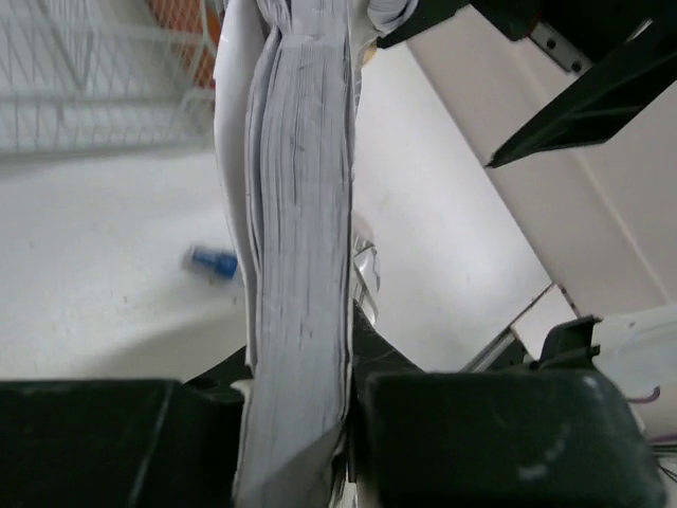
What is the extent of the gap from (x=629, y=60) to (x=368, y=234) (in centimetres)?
33.6

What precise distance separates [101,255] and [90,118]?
0.13 metres

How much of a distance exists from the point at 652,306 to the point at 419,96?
507mm

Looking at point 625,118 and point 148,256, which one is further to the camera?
point 148,256

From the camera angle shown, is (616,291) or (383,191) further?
(616,291)

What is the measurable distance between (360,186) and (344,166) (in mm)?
464

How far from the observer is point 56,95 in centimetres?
35.0

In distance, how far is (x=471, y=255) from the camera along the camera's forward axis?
24.07 inches

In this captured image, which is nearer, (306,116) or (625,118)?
(306,116)

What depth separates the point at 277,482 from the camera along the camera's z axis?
6.1 cm

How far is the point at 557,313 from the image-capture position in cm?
68.0

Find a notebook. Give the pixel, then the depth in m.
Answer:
(302, 191), 0.075 m

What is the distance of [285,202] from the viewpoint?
0.07 m

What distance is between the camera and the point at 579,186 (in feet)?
2.17

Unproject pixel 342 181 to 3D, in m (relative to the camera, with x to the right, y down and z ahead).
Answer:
(0.000, -0.014, 0.075)

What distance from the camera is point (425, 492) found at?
29 millimetres

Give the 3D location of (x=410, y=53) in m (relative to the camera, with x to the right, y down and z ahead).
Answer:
(0.131, -0.390, 0.778)

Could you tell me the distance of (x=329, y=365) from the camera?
7.2cm
